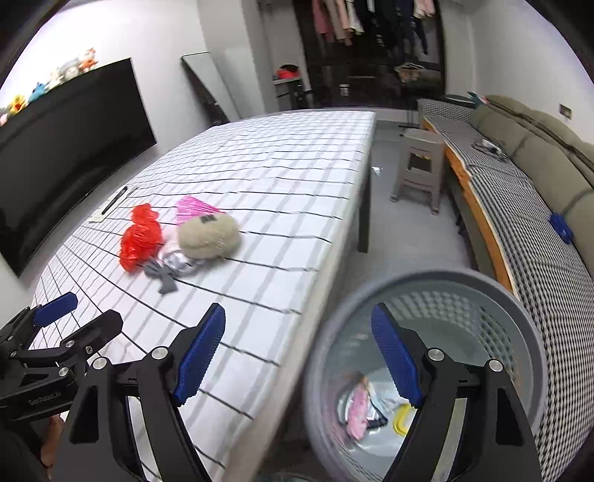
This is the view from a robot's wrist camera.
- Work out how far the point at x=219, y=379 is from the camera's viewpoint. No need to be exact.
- about 15 centimetres
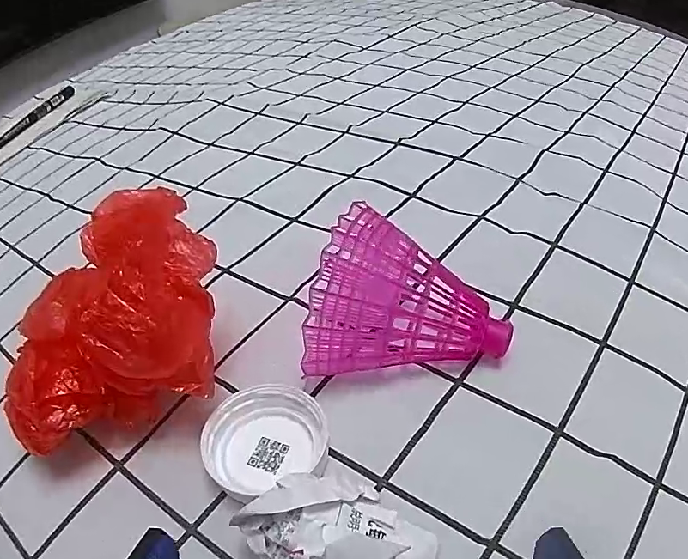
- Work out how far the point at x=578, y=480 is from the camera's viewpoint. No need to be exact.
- about 14 centimetres
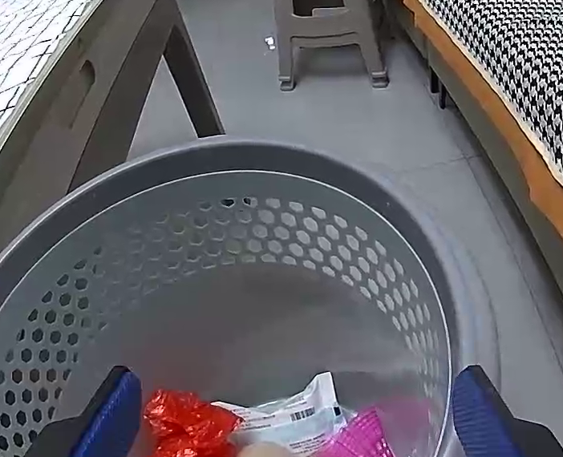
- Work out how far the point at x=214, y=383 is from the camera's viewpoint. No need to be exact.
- about 38 centimetres
